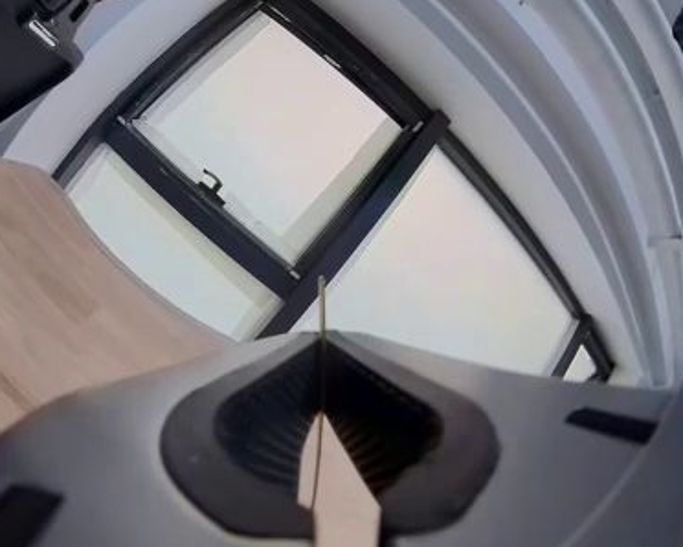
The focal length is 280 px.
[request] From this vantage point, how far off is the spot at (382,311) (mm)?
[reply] 1129 mm or so.
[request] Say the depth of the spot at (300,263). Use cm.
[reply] 93.4 cm or so.
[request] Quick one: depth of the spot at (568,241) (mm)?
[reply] It's about 1113 mm away.
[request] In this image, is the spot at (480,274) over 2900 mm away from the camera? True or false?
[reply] false
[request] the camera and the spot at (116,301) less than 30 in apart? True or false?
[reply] true
